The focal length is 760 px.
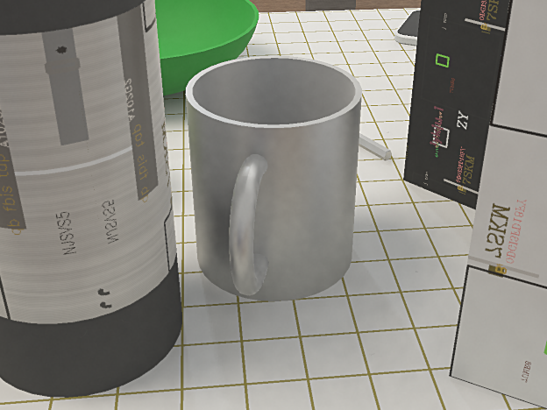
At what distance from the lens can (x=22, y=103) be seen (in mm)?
246

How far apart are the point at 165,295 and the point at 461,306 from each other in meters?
0.12

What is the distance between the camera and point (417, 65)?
42.1 cm

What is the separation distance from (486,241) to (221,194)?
0.12 metres

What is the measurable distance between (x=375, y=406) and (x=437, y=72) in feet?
0.63

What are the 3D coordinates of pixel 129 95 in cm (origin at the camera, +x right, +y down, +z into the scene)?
(-5.0, -3.8, 26.5)

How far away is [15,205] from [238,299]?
13.4 centimetres

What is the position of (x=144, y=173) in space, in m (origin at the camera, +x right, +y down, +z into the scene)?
(-0.048, -0.012, 0.285)

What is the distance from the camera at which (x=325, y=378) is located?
325 millimetres

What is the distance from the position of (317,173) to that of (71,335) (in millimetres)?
123

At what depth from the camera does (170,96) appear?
567mm

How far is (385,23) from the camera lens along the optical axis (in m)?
0.70

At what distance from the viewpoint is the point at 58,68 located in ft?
0.80

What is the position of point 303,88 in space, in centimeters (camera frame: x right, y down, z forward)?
(1.5, -5.9, 38.9)

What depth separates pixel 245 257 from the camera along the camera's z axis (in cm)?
31.0

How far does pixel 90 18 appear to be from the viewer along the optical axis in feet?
0.79

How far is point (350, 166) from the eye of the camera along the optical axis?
0.35 meters
